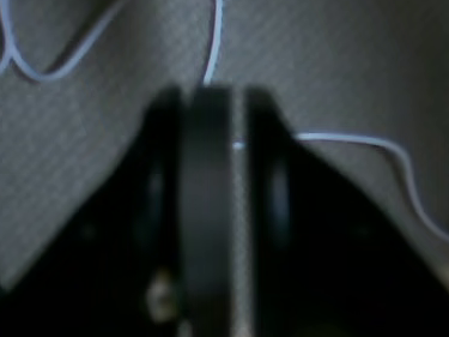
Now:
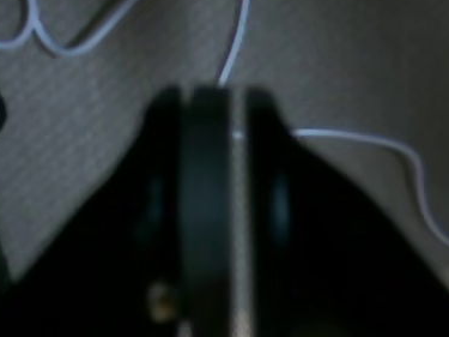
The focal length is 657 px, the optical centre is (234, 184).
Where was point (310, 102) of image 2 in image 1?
[292, 107]
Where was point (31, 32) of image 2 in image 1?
[9, 61]
